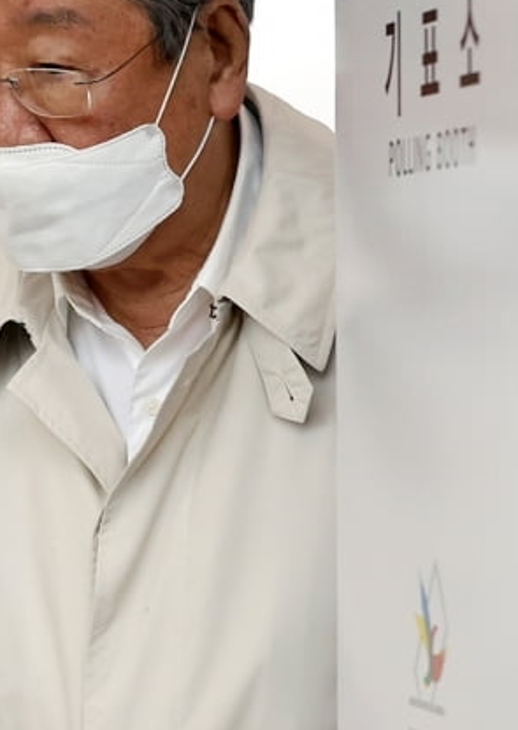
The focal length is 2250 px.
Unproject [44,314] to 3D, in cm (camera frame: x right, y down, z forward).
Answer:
(-18, -4, 185)

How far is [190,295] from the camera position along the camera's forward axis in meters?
1.81

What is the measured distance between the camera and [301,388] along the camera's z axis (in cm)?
175

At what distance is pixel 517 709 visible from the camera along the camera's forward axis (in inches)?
45.9

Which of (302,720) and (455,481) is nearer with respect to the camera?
(455,481)

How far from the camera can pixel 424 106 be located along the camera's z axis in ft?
4.42

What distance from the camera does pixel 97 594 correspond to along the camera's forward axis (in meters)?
1.76

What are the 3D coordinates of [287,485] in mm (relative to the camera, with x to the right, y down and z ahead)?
(22, 94, 1757)

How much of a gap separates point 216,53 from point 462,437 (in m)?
0.69

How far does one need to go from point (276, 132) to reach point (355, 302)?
0.41 meters

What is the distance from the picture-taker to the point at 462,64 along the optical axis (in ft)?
4.17

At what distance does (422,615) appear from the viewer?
4.39 ft

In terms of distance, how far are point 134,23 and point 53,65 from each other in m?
0.07

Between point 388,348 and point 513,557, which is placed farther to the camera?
point 388,348

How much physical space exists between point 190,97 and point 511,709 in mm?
792

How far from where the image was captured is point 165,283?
6.13ft

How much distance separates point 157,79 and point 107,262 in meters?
0.15

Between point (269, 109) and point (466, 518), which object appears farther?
point (269, 109)

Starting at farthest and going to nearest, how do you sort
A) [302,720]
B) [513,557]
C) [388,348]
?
[302,720]
[388,348]
[513,557]

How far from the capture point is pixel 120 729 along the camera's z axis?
1745 mm

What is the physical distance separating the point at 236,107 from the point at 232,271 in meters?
0.17

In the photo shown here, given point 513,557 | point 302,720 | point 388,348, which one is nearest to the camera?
point 513,557

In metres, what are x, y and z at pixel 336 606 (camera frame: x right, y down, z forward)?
(0.06, 0.19, 1.73)
